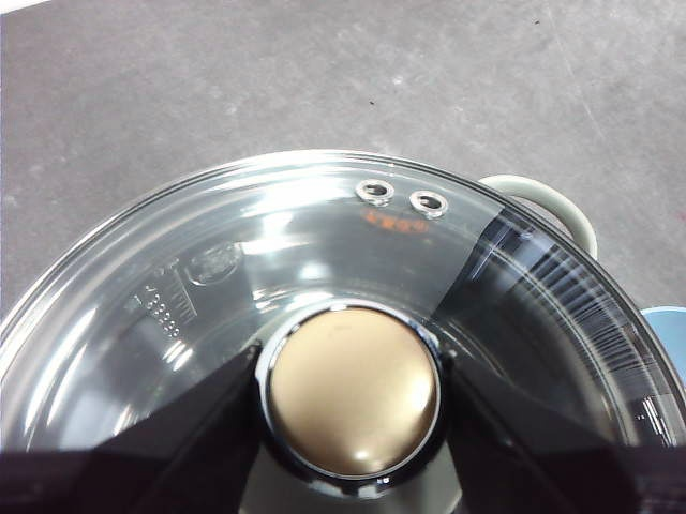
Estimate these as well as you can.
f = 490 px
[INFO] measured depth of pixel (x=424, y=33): 48 centimetres
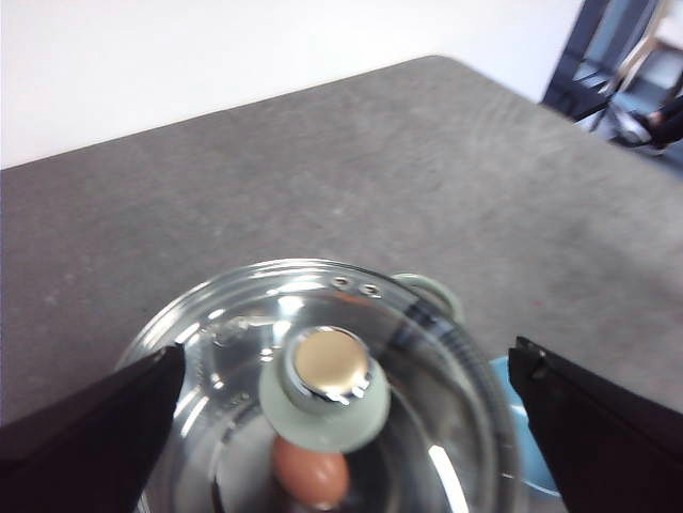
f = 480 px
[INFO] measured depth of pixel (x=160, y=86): 67 centimetres
